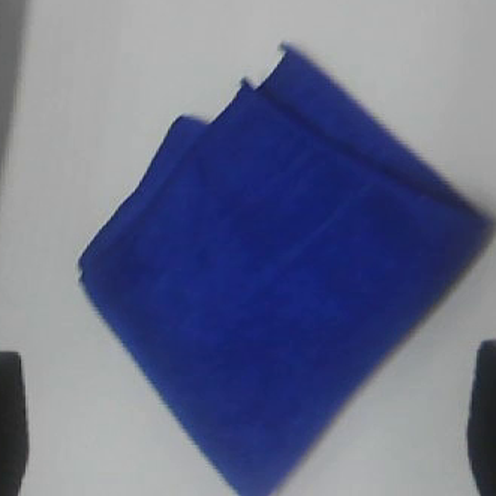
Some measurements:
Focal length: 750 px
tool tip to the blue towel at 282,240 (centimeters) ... 26.1
